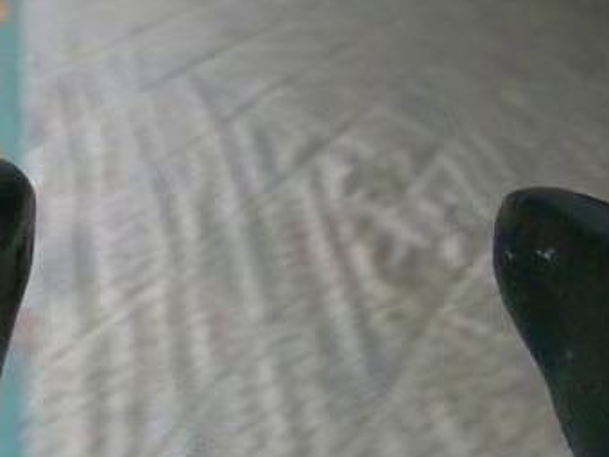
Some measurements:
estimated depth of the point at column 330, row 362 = 21 in
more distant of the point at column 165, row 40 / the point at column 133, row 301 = the point at column 165, row 40
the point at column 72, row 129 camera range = 26 in
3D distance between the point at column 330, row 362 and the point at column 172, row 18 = 21 in
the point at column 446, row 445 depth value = 21 in
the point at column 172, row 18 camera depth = 35 in
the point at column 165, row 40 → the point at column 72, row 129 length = 9 in
